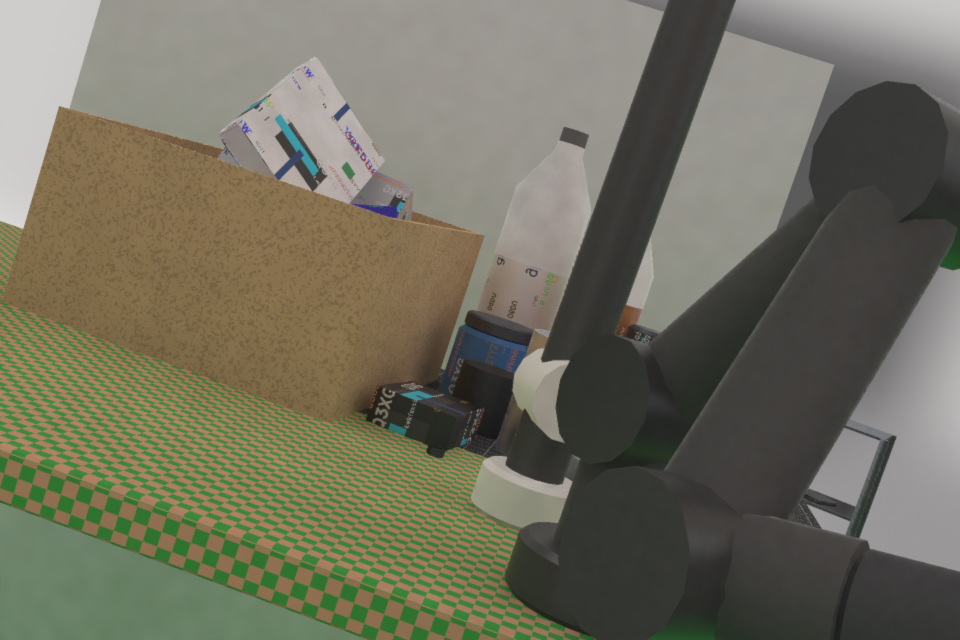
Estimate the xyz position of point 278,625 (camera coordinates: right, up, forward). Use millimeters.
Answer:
(-295, -447, 1764)

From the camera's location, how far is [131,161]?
0.982 meters

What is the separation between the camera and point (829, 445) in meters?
0.518

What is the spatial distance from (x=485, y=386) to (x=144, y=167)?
1.170ft

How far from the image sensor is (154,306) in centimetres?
98.3

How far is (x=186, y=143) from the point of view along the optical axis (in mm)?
1223

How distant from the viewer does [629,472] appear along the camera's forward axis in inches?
19.29

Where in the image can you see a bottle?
[540, 238]

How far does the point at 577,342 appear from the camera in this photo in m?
0.823

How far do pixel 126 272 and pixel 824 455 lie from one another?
25.51 inches

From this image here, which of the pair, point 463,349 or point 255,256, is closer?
point 255,256

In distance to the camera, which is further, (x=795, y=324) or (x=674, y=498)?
(x=795, y=324)

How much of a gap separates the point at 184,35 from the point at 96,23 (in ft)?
0.438

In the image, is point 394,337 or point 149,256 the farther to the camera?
point 394,337

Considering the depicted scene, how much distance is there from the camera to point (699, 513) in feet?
1.545

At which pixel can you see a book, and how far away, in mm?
[305,136], 1132 mm

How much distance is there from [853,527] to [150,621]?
1.370 meters

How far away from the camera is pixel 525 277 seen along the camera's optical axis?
130.8 cm

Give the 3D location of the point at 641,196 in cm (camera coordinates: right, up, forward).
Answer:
(10.9, 8.3, 81.3)
